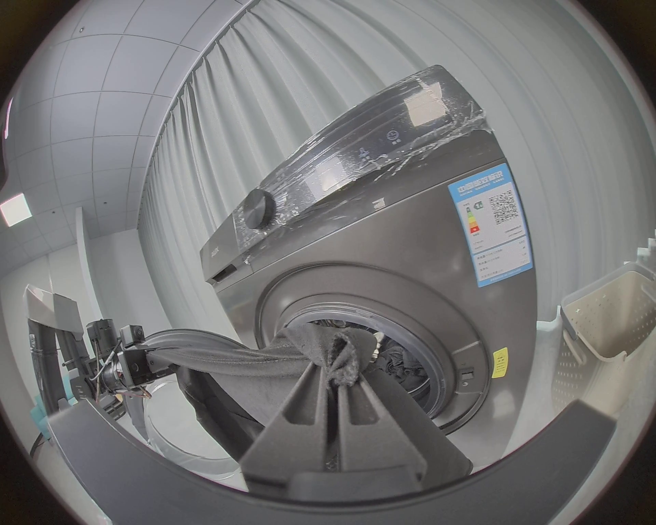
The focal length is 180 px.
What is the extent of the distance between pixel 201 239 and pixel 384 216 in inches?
62.42

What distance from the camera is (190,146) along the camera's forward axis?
1.13 meters

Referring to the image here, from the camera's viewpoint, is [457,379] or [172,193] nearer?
[457,379]

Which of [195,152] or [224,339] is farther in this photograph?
[195,152]

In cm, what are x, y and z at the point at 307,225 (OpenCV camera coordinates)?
(-2.7, -4.8, 22.7)

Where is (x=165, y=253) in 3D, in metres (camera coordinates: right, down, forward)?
(-2.250, -0.117, 1.914)

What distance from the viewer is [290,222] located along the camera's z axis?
233 millimetres

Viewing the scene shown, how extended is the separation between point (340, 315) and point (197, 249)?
5.402 ft

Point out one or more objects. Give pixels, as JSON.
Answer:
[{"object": "laundry basket", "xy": [608, 328]}, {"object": "garment", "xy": [331, 349]}]

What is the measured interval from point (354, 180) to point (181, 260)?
7.285ft

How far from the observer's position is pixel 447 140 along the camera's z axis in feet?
0.41

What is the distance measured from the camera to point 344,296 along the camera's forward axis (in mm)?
251

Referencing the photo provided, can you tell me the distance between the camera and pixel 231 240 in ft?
1.03

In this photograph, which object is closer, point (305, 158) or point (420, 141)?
point (420, 141)

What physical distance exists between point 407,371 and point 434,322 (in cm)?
30.8

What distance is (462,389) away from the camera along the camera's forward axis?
19.6 centimetres

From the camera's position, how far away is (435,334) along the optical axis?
0.662ft

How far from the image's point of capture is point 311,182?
0.678ft
